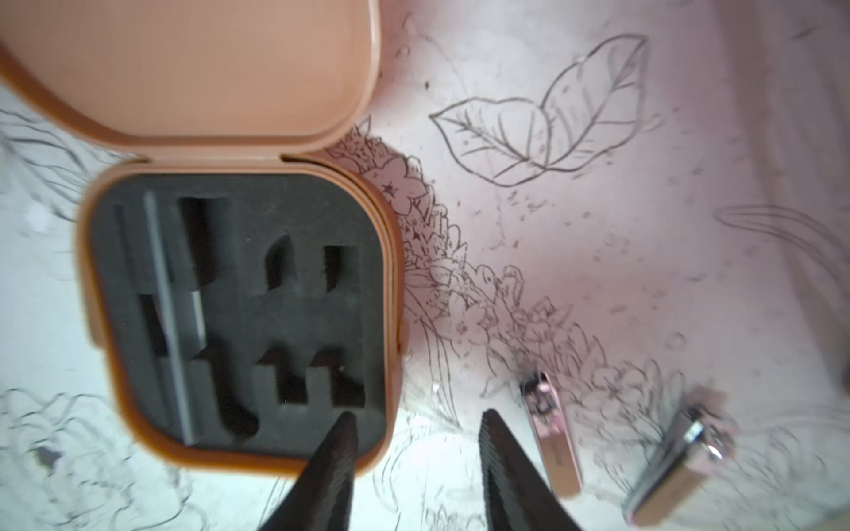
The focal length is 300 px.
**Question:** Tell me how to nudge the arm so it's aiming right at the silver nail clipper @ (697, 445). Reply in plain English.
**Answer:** To center the silver nail clipper @ (697, 445) on the tool axis, the gripper moves 9.8 cm right and 1.4 cm down.

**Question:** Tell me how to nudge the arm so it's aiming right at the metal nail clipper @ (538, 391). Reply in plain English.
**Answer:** To center the metal nail clipper @ (538, 391) on the tool axis, the gripper moves 4.1 cm right and 0.3 cm up.

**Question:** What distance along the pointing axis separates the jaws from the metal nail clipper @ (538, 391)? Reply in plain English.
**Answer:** Counting only the direction the gripper points, the metal nail clipper @ (538, 391) is ahead of the jaw tips by 1.1 cm.

